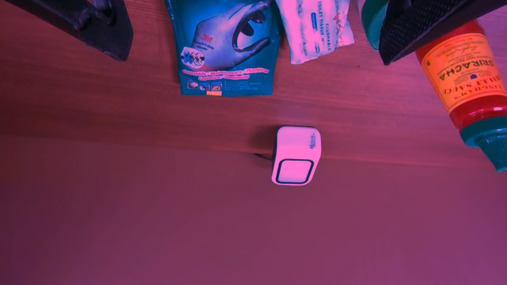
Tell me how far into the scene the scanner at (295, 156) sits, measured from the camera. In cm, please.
50.6
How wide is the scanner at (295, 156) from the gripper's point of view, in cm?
9.4
